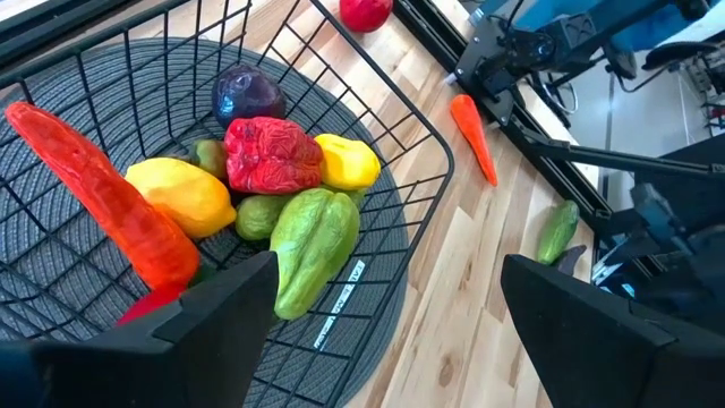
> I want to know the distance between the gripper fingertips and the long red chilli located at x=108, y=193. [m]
Around 0.186m to the long red chilli located at x=108, y=193.
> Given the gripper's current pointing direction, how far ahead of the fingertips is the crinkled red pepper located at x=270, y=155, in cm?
Approximately 16.9cm.
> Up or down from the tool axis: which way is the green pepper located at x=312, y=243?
In gripper coordinates, pointing straight at the green pepper located at x=312, y=243 requires the gripper to move down.
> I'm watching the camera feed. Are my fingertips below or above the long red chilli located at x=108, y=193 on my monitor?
The fingertips appear below the long red chilli located at x=108, y=193 in the image.
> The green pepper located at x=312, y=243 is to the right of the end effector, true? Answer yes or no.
no
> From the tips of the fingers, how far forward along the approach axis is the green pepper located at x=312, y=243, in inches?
I'd say 5.5in.
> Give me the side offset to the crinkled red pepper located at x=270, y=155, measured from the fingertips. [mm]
80mm left, more or less.
